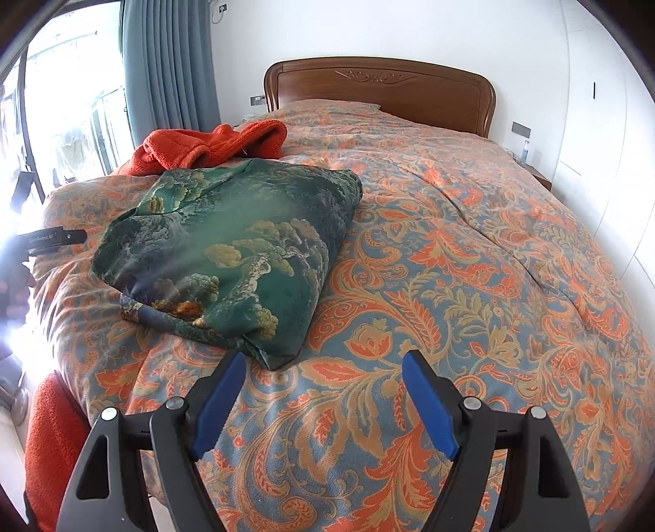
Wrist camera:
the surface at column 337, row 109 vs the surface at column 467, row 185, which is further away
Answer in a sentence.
Seen from the camera, of the surface at column 337, row 109 and the surface at column 467, row 185 the further one is the surface at column 337, row 109.
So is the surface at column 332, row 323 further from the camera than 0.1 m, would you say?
Yep.
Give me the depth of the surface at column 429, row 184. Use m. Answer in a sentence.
The z-distance from the camera to the surface at column 429, row 184 is 0.418 m.
